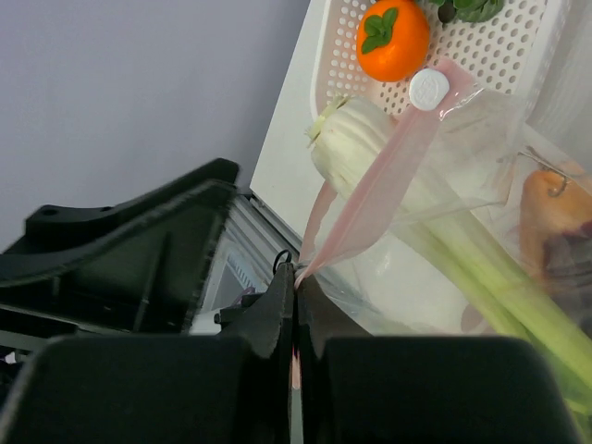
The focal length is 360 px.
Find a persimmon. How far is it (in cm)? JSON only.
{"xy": [393, 31], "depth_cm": 36.7}
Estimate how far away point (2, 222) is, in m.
0.52
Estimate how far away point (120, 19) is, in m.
0.47
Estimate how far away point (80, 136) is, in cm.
52.0
